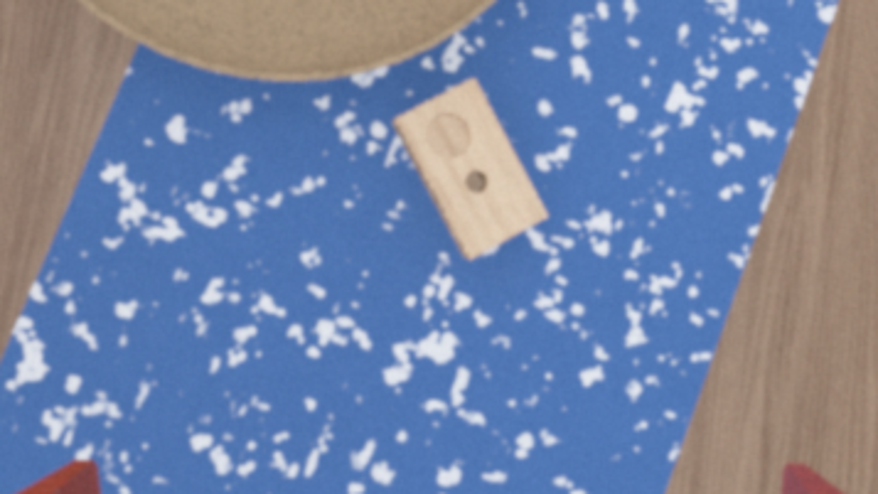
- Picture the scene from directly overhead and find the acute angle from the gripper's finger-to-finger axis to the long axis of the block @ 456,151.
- 61 deg.
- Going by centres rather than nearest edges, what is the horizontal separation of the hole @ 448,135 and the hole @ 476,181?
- 0.023 m.
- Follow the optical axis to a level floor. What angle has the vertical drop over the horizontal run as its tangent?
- 84 deg.
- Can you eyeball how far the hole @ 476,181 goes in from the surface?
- 0.018 m.
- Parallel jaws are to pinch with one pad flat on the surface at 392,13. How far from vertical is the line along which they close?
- 27 deg.
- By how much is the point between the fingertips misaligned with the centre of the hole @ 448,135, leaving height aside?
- 0.085 m.
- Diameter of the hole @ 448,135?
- 0.020 m.
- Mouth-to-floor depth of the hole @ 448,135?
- 0.006 m.
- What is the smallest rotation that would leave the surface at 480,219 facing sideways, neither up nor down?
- 90 deg.
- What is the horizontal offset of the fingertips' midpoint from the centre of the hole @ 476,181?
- 0.073 m.
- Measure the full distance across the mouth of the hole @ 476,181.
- 0.010 m.
